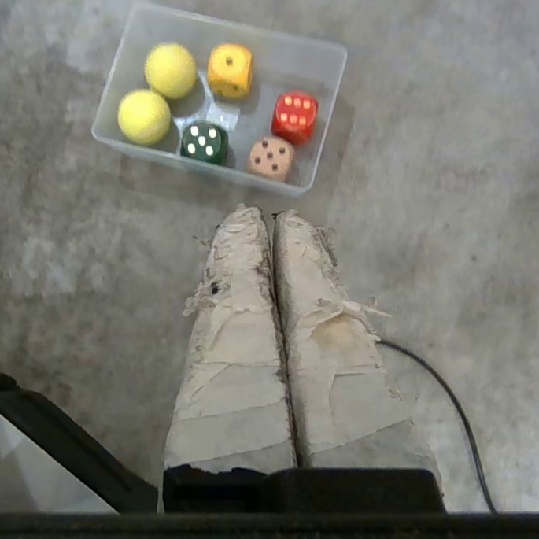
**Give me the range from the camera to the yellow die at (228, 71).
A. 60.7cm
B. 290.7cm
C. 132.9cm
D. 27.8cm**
A. 60.7cm

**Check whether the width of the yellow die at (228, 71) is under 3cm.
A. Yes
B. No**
B. No

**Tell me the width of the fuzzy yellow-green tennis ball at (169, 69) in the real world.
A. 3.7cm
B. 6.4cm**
B. 6.4cm

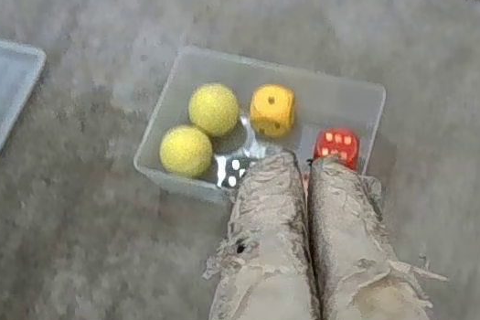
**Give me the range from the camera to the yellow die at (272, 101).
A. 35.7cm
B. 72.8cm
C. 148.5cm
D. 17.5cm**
B. 72.8cm

